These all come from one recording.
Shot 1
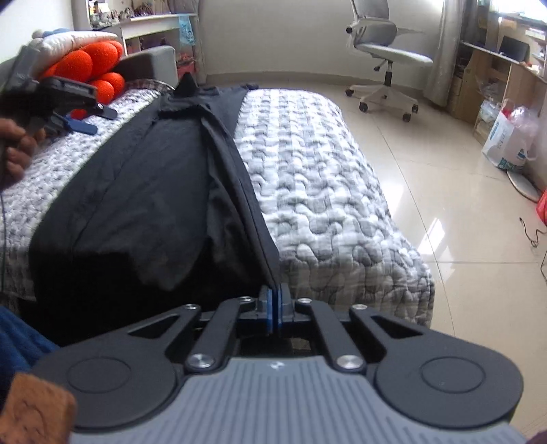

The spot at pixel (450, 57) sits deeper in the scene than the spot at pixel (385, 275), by 47.3 inches.
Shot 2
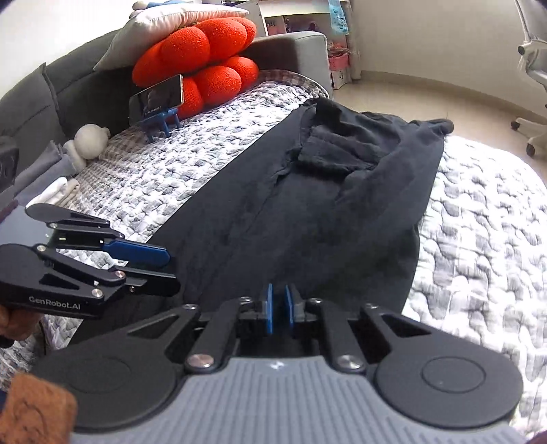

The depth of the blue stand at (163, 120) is 18.6 inches.
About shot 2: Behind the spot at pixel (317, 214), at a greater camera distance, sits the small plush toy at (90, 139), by 12.7 inches.
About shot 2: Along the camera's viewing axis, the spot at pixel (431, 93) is 56.7 inches out.
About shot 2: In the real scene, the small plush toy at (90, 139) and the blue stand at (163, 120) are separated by 11.2 inches, point to point.
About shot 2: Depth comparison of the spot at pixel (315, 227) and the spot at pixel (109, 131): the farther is the spot at pixel (109, 131).
